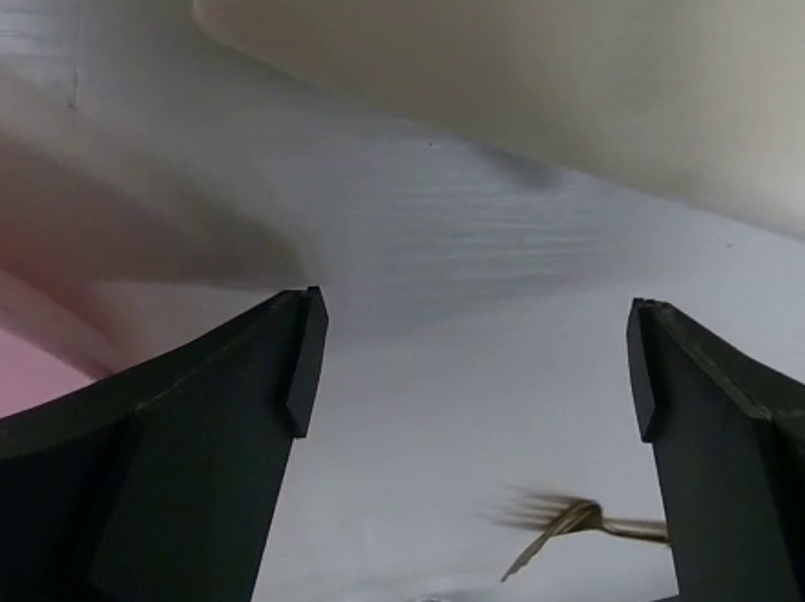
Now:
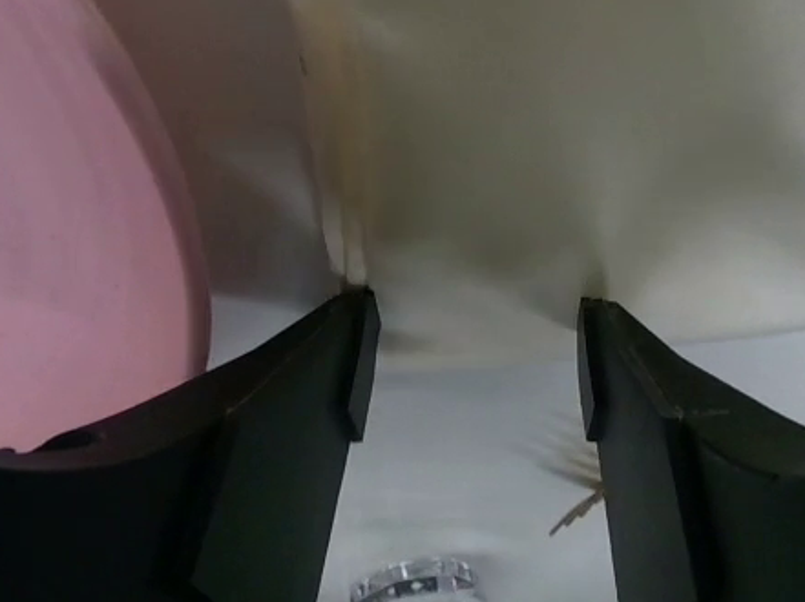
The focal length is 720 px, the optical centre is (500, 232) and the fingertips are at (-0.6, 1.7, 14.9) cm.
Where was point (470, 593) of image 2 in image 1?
out of view
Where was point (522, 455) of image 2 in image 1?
[471, 512]
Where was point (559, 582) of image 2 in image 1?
out of view
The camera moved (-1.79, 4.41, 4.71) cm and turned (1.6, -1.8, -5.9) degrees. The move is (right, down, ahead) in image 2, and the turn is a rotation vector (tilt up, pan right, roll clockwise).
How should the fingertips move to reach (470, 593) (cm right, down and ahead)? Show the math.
In image 1: out of view, so can't triangulate
Depth by eye ≈ 23.9 cm
Right of the camera = (x - centre x) * depth / focal length = (470 - 500) * 23.9 / 720 = -1.0 cm
Down from the camera = (y - centre y) * depth / focal length = (593 - 232) * 23.9 / 720 = 12.0 cm
Offset = (right, down, depth) - fingertips = (-1.0, 12.0, 23.9) - (-0.6, 1.7, 14.9) = (-0.4, 10.3, 9.0) cm
Between the fingers? no
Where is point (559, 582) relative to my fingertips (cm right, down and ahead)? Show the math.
In image 1: out of view, so can't triangulate
Depth by eye ≈ 27.4 cm
Right of the camera ≈ 2.3 cm
Down from the camera ≈ 13.5 cm
Offset = (right, down, depth) - fingertips = (2.3, 13.5, 27.4) - (-0.6, 1.7, 14.9) = (2.9, 11.8, 12.5) cm
Between the fingers? no
